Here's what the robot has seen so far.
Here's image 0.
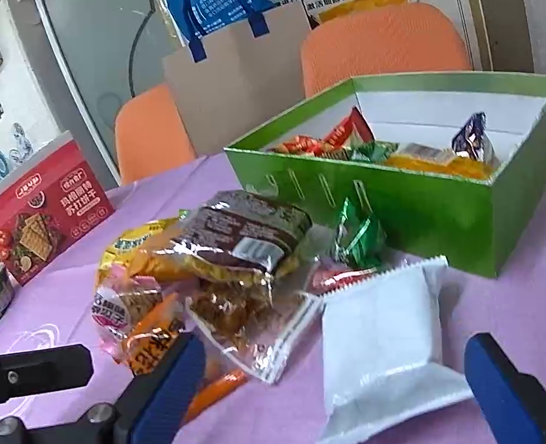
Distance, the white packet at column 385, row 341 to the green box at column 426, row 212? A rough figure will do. Roughly 9 centimetres
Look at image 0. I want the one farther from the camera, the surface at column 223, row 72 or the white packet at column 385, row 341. The surface at column 223, row 72
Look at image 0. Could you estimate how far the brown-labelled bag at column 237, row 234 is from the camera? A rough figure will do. Roughly 24 centimetres
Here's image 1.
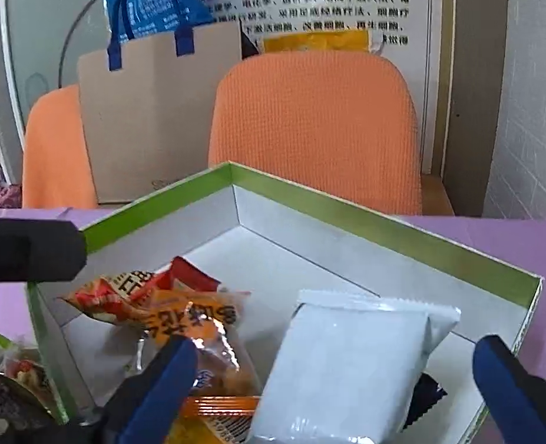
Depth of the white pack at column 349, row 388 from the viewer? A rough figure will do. Roughly 11 centimetres
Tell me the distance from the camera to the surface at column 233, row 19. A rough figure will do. Roughly 84 centimetres
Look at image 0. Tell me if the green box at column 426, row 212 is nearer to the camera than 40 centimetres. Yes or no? Yes
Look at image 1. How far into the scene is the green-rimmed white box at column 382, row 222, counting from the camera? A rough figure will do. Roughly 22 centimetres
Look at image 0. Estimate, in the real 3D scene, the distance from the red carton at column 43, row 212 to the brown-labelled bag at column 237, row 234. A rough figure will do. Roughly 46 centimetres
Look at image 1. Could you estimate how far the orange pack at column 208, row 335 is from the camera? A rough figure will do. Roughly 15 centimetres
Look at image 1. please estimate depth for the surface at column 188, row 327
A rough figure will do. Roughly 16 centimetres
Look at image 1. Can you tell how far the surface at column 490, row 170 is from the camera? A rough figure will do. Roughly 84 centimetres
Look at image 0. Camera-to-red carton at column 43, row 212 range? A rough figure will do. Roughly 52 centimetres
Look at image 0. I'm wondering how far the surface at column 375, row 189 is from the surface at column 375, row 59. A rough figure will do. Roughly 57 centimetres
